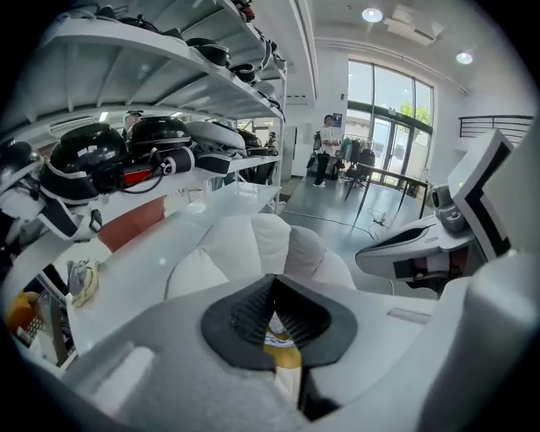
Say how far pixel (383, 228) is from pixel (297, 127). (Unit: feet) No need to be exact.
Approx. 12 feet.
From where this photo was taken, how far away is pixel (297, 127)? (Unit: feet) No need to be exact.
Approx. 11 feet.
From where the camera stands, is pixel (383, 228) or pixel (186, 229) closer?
Pixel (186, 229).
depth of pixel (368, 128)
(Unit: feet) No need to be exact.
Approx. 10 feet.
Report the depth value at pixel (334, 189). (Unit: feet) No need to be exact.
Approx. 9 feet.
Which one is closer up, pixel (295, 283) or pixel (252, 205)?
Pixel (295, 283).
